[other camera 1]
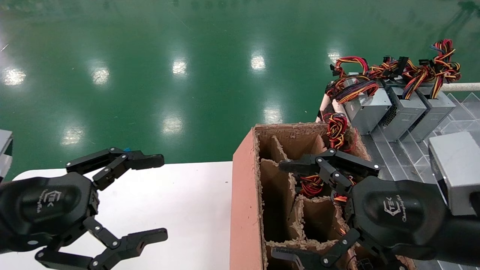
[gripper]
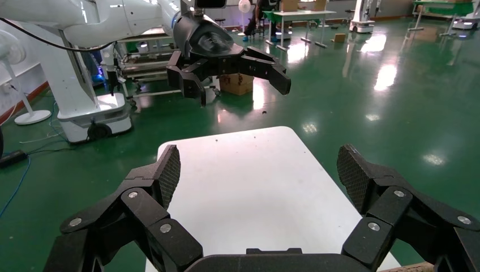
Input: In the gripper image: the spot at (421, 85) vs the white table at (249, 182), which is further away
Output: The spot at (421, 85).
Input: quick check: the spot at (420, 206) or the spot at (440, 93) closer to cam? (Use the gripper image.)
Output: The spot at (420, 206).
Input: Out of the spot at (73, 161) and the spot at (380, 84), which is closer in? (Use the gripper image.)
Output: The spot at (73, 161).
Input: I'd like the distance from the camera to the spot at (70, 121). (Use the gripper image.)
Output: 1.87 m.
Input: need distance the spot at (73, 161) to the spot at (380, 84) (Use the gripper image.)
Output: 3.13 m.
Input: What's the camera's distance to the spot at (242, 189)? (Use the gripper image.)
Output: 0.74 m.
